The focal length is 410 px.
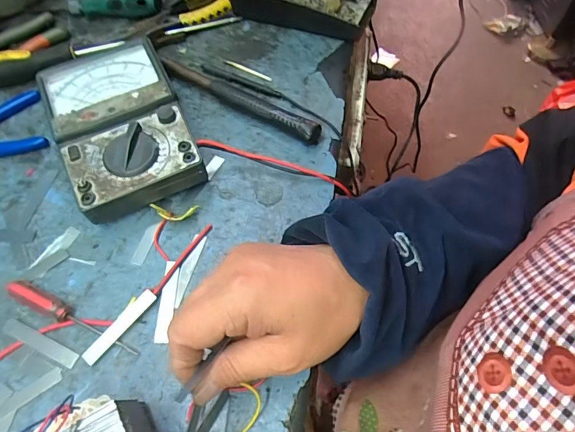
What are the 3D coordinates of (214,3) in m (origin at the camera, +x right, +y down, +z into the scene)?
(-0.088, -0.255, 0.489)

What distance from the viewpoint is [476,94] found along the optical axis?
4.990ft

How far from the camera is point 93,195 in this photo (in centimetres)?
33.5

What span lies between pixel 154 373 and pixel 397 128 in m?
1.373

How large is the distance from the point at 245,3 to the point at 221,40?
0.051 metres

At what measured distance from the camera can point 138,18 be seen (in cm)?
50.4

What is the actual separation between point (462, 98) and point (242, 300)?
154.6cm

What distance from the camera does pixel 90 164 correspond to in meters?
0.348

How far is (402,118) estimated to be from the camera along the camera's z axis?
148.4 cm

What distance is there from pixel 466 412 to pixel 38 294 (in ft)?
1.029

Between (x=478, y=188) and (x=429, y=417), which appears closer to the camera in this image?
(x=429, y=417)

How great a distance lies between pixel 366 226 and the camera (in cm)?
26.0

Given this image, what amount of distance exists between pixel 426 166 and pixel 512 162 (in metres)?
1.083

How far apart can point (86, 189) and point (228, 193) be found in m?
0.118

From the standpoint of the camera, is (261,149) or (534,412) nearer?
(534,412)

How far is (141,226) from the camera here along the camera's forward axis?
363mm

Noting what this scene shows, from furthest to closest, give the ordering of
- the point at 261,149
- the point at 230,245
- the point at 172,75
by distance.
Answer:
the point at 172,75 → the point at 261,149 → the point at 230,245

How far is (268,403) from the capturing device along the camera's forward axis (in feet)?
0.929

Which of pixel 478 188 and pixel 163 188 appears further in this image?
pixel 163 188

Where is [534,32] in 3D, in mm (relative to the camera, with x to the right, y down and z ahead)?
(1023, -761, 1685)

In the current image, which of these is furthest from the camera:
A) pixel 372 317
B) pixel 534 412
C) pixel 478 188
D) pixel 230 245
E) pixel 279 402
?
pixel 230 245

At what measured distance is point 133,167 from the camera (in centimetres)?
34.0

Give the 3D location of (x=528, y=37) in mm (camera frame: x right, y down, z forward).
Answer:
(992, -734, 1674)
